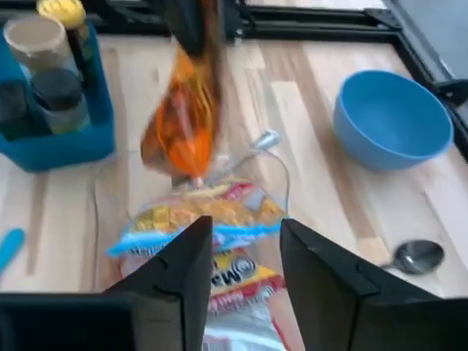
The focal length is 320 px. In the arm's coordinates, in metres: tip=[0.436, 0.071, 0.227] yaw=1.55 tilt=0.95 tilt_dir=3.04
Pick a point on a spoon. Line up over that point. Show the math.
Spoon: pixel (418, 254)
Going straight down, the gripper lands at: (200, 331)
Error right in the picture ~ 0.246 m
Error up in the picture ~ 0.081 m
Picture right, in the arm's axes = (cos(yaw), sin(yaw)) = (cos(1.55), sin(1.55)) = (0.021, 1.000)
Picture up, in the arm's axes = (-sin(yaw), cos(yaw)) = (-1.000, 0.021)
Move = error right * picture right + error up * picture up = 0.246 * (0.021, 1.000) + 0.081 * (-1.000, 0.021) = (-0.076, 0.248) m
Target = tip + move = (0.436, 0.071) + (-0.076, 0.248) = (0.360, 0.319) m
Length of the move = sqrt((-0.076)**2 + 0.248**2) = 0.259 m
Lined up before the move (within 0.02 m)? 0.259 >= 0.02, so no
